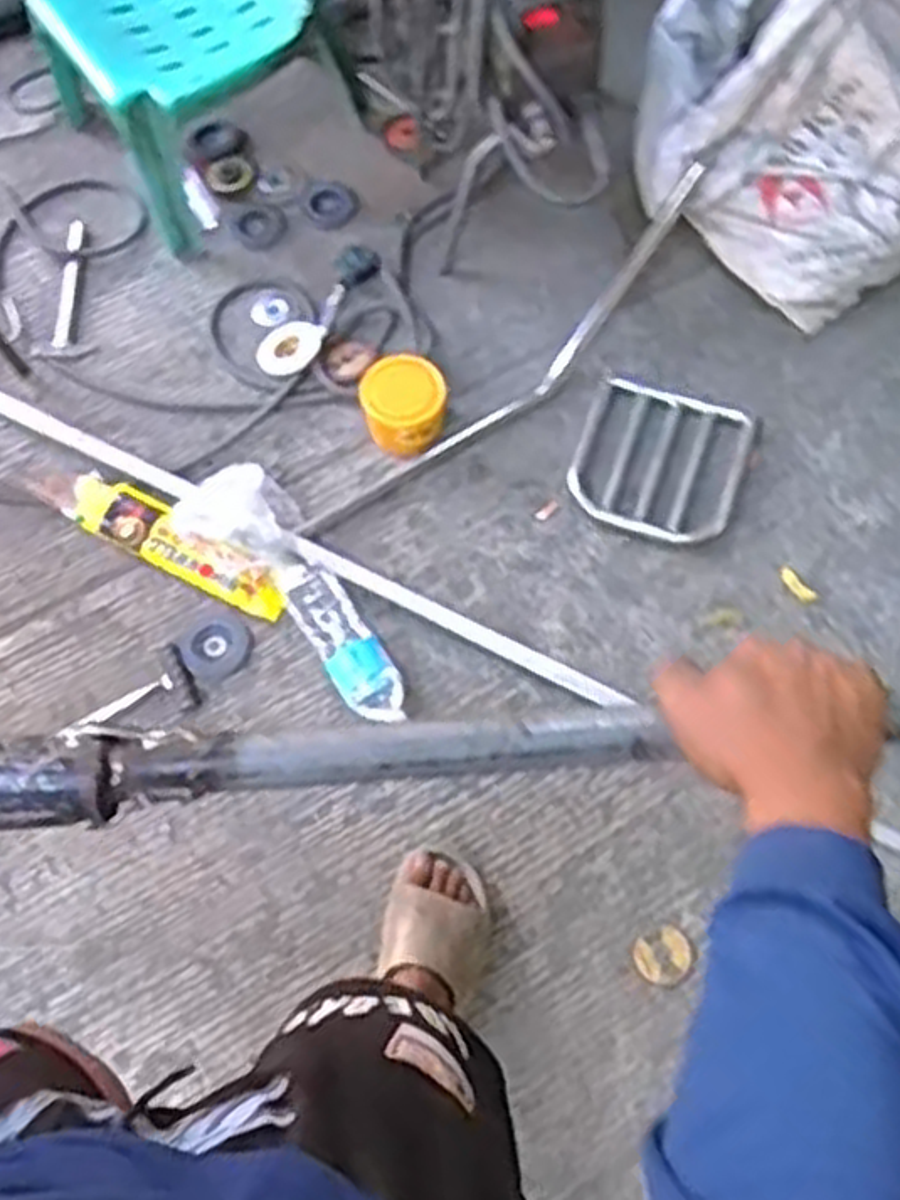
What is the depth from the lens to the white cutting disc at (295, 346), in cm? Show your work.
Opposite edges: (256, 349), (320, 349)
Physical size across the view ≈ 9.8 cm
Apparent size = 320 - 256 = 64 px
Focal length ≈ 1140 px
Depth = focal length · physical size / apparent size = 1140 · 9.8 / 64 = 174.6 cm
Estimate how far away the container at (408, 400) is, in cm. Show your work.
Opposite edges: (404, 353), (404, 459)
Physical size across the view ≈ 15.4 cm
Apparent size = 459 - 353 = 106 px
Depth = focal length · physical size / apparent size = 1140 · 15.4 / 106 = 165.6 cm
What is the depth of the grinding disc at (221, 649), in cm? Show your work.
Opposite edges: (187, 666), (249, 629)
Physical size across the view ≈ 10.1 cm
Apparent size = √((249 - 187)² + (666 - 629)²) = 72 px
Depth = focal length · physical size / apparent size = 1140 · 10.1 / 72 = 159.9 cm
